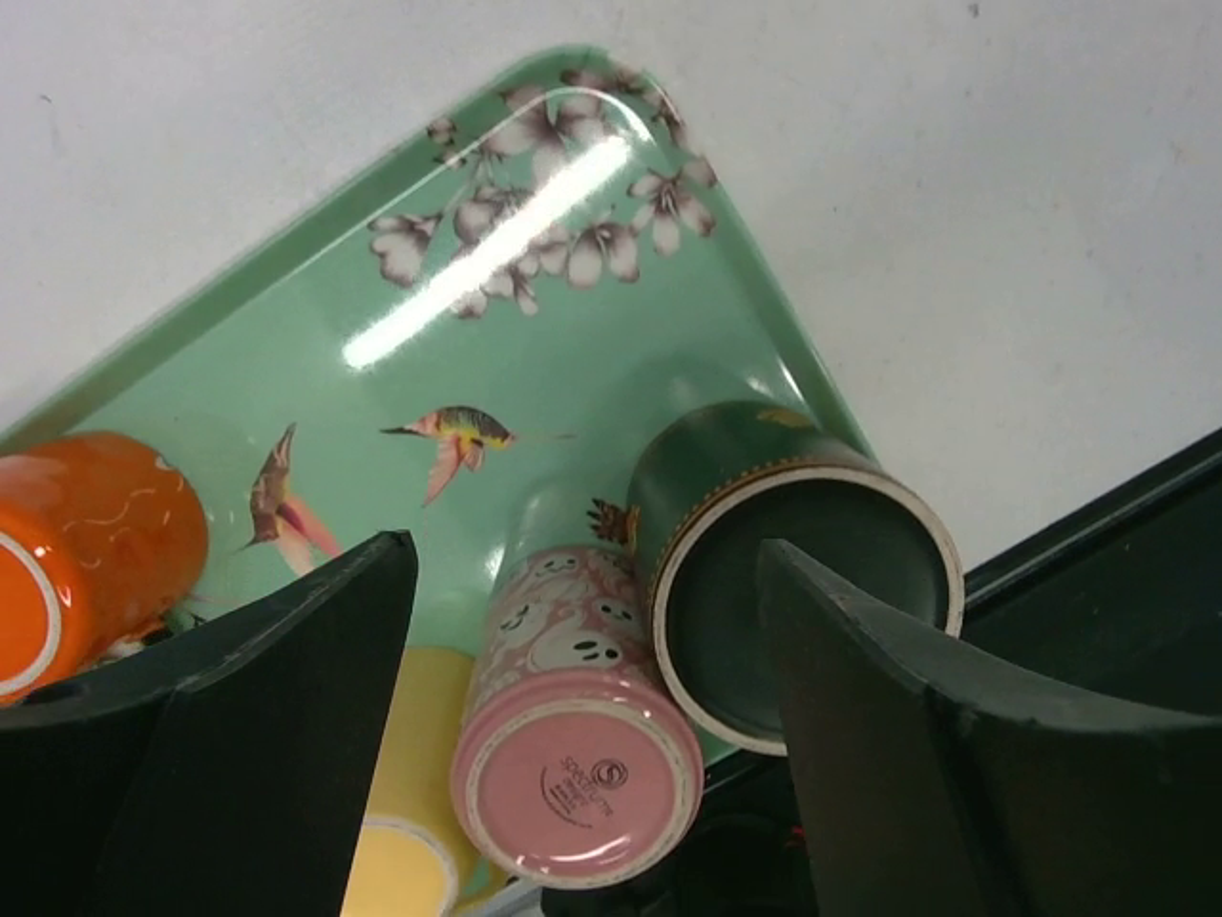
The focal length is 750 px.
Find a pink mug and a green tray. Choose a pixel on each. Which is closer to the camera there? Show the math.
Pink mug: pixel (579, 772), depth ≈ 24.8 cm
Green tray: pixel (634, 310), depth ≈ 32.1 cm
Comparison: 24.8 < 32.1
Closer to the camera: pink mug
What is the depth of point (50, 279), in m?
0.314
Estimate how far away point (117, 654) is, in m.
0.330
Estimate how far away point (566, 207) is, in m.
0.310
